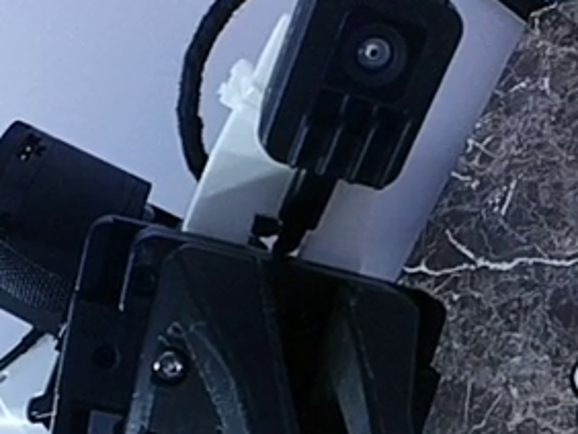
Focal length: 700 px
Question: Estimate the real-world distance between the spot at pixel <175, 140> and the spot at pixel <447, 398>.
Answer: 387 mm

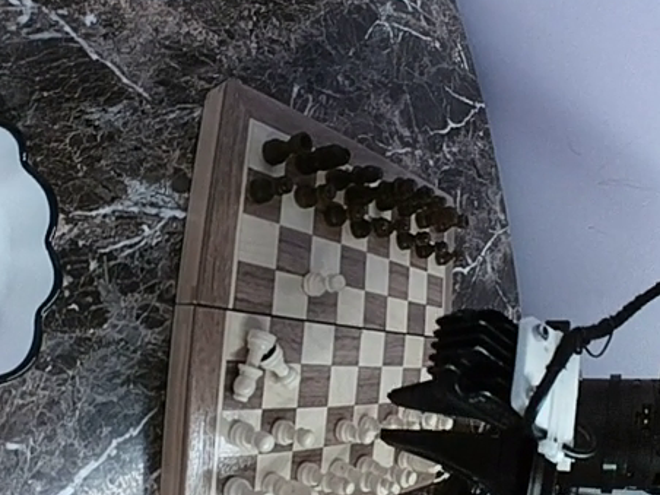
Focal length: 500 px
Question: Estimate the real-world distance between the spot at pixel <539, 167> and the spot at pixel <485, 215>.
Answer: 162 mm

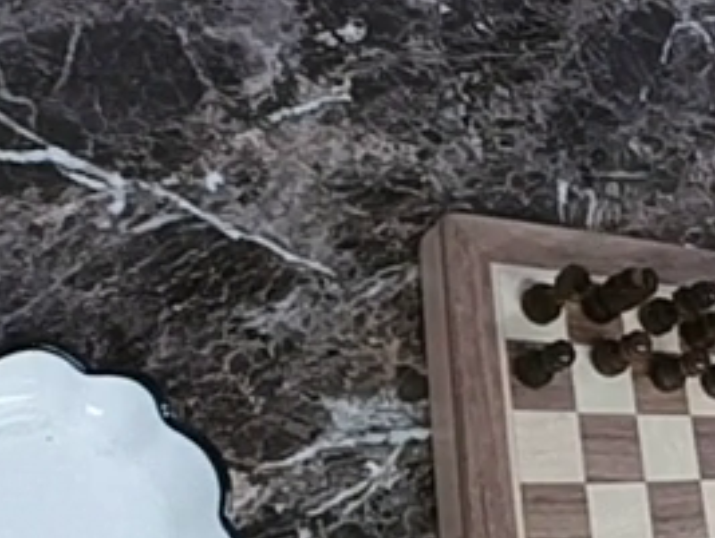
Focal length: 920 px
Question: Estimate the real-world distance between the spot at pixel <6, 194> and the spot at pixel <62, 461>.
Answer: 108 mm

